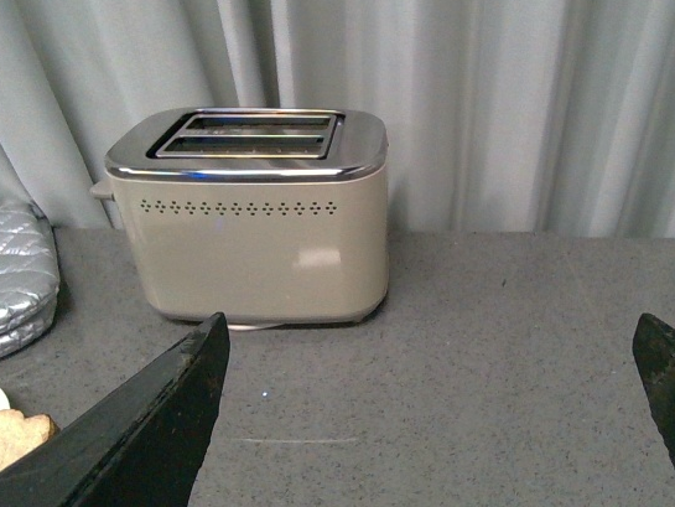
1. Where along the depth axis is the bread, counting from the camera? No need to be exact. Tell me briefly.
About 371 millimeters from the camera.
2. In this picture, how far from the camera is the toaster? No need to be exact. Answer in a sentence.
The camera is 421 millimeters from the toaster.
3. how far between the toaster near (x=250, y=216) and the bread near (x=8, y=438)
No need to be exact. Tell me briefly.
About 245 millimeters apart.
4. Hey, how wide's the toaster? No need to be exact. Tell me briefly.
About 236 millimeters across.
